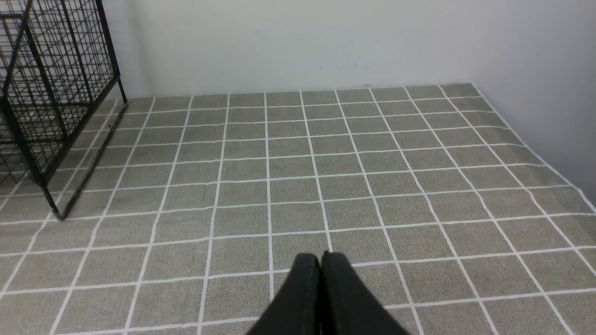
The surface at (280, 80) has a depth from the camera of 0.571 m.
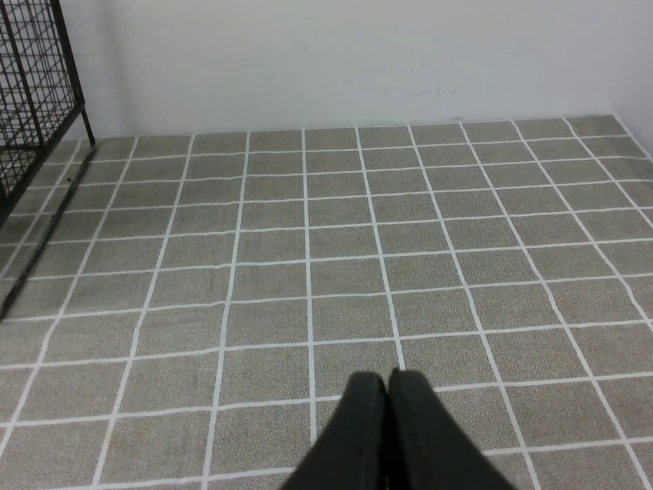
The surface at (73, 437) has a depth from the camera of 0.318 m.
